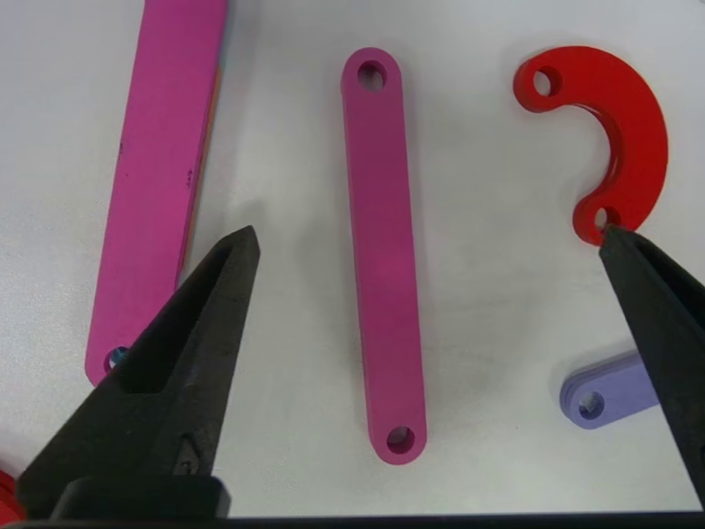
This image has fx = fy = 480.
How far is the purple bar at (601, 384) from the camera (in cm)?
16.5
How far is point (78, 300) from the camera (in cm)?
13.6
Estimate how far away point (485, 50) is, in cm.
15.9
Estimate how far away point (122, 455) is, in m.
0.07
